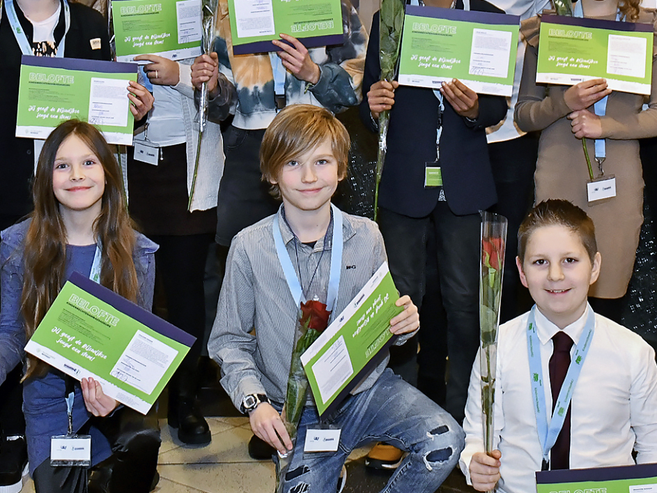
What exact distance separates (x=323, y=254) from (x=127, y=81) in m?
0.78

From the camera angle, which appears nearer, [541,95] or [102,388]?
[102,388]

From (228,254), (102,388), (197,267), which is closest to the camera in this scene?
(102,388)

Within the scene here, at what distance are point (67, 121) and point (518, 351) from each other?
3.98ft

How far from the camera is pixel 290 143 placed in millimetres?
2997

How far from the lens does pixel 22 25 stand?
11.8 feet

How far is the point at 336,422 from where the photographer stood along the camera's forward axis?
3103mm

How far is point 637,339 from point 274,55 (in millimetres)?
1436

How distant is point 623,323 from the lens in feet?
14.2

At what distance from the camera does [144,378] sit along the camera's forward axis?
108 inches

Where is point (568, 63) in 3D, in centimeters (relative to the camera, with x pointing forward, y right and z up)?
(342, 64, 49)

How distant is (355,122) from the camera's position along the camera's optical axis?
4439 millimetres

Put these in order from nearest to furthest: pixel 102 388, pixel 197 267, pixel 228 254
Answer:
pixel 102 388 → pixel 228 254 → pixel 197 267

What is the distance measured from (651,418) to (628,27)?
1155 mm

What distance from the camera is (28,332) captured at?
3.04 metres

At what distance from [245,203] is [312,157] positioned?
0.77 meters

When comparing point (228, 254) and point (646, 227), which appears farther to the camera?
point (646, 227)

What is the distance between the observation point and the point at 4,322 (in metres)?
3.10

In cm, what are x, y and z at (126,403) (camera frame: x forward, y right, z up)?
(273, -43, -33)

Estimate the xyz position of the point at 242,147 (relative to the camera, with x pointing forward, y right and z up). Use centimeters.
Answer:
(372, -25, 29)

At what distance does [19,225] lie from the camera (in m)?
3.14

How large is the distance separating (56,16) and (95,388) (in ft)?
4.37
